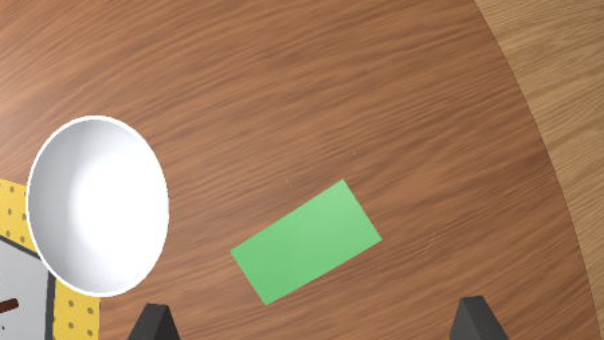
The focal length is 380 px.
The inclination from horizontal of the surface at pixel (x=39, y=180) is 63°.
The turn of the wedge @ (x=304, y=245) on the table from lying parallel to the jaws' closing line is 31°.
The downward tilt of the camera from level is 85°.
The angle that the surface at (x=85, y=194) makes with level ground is 0°.
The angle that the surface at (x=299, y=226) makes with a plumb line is 77°.
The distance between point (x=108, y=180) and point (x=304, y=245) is 16.2 centimeters.
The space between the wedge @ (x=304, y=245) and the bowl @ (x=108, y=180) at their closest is 4.9 centimeters.
